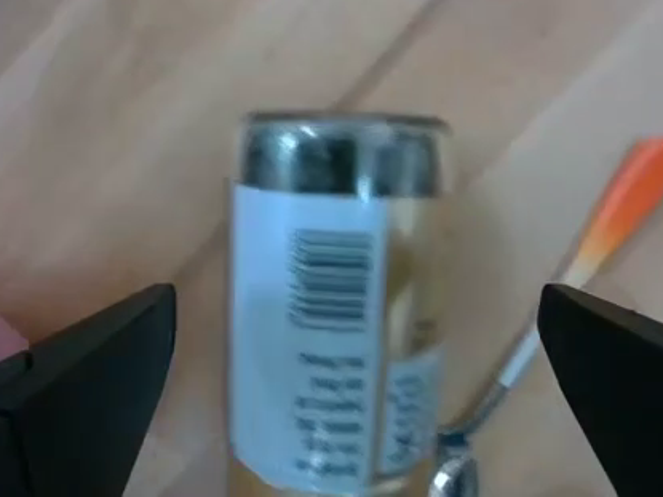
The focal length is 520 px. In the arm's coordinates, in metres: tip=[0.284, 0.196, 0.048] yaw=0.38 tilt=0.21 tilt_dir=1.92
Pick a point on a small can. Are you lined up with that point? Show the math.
Small can: pixel (341, 318)
Going straight down, the gripper lands at: (361, 302)
Offset right in the picture ≈ -0.004 m
Offset up in the picture ≈ -0.004 m
Picture right, in the arm's axes = (cos(yaw), sin(yaw)) = (cos(0.38), sin(0.38)) = (0.929, 0.371)
Picture up, in the arm's axes = (-sin(yaw), cos(yaw)) = (-0.371, 0.929)
Move = offset right * picture right + offset up * picture up = -0.004 * (0.929, 0.371) + (-0.004) * (-0.371, 0.929) = (-0.002, -0.005) m
New position = tip + move = (0.284, 0.196) + (-0.002, -0.005) = (0.282, 0.191) m
Distance to move = sqrt((-0.002)^2 + (-0.005)^2) = 0.005 m
Lined up (within 0.02 m)? 0.005 < 0.02, so yes
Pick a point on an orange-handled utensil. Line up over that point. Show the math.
Orange-handled utensil: pixel (606, 238)
Going straight down, the gripper lands at: (361, 302)
Offset right in the picture ≈ 0.085 m
Offset up in the picture ≈ 0.003 m
Picture right, in the arm's axes = (cos(yaw), sin(yaw)) = (cos(0.38), sin(0.38)) = (0.929, 0.371)
Picture up, in the arm's axes = (-sin(yaw), cos(yaw)) = (-0.371, 0.929)
Move = offset right * picture right + offset up * picture up = 0.085 * (0.929, 0.371) + 0.003 * (-0.371, 0.929) = (0.078, 0.034) m
New position = tip + move = (0.284, 0.196) + (0.078, 0.034) = (0.362, 0.230) m
Distance to move = sqrt(0.078^2 + 0.034^2) = 0.085 m
Lined up before the move (within 0.02 m)? 0.085 >= 0.02, so no
